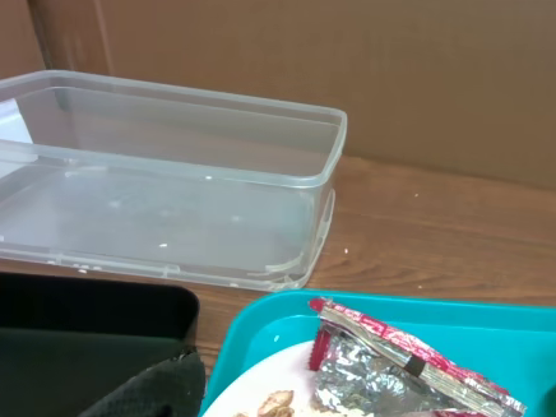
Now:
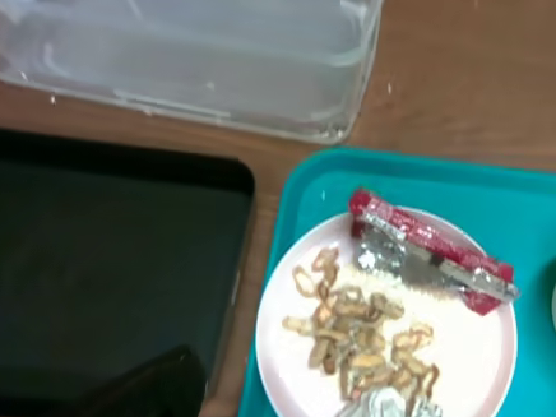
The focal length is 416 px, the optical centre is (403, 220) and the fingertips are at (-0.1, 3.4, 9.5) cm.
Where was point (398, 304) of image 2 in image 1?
out of view
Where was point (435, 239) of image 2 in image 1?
[412, 345]
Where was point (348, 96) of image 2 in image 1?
[308, 231]
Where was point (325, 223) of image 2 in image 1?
[278, 355]
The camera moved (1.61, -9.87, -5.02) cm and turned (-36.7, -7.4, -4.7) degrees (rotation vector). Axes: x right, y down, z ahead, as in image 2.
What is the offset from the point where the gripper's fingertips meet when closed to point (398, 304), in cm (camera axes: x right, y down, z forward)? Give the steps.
Match in image 1: out of view, so can't triangulate
Estimated depth ~ 30.5 cm
Right of the camera = (x - centre x) * depth / focal length = (398 - 403) * 30.5 / 416 = -0.4 cm
Down from the camera = (y - centre y) * depth / focal length = (304 - 220) * 30.5 / 416 = 6.2 cm
Offset = (right, down, depth) - fingertips = (-0.4, 6.2, 30.5) - (-0.1, 3.4, 9.5) = (-0.3, 2.8, 21.0) cm
Between the fingers? no
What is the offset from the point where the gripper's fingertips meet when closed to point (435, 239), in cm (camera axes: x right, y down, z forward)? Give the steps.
Match in image 1: (412, 345)
Lens distortion: small
Corrected for the turn = (412, 345) rotated by (36.7, 7.4, 4.7) degrees = (470, 71)
Disparity in y = 71 - 239 = -168 px
Pixels from centre = 71 - 220 = -149 px
Depth = (focal length * move down - pixels from centre * move ahead) / disparity = (416 * (-9.87) - (-149) * (-5.02)) / (-168) = (-4105.92 - 747.98) / (-168) = -4853.9 / (-168) = 28.9 cm
Right of the camera = (x - centre x) * depth / focal length = (435 - 403) * 28.9 / 416 = 2.2 cm
Down from the camera = (y - centre y) * depth / focal length = (239 - 220) * 28.9 / 416 = 1.3 cm
Offset = (right, down, depth) - fingertips = (2.2, 1.3, 28.9) - (-0.1, 3.4, 9.5) = (2.3, -2.1, 19.4) cm
Between the fingers? no
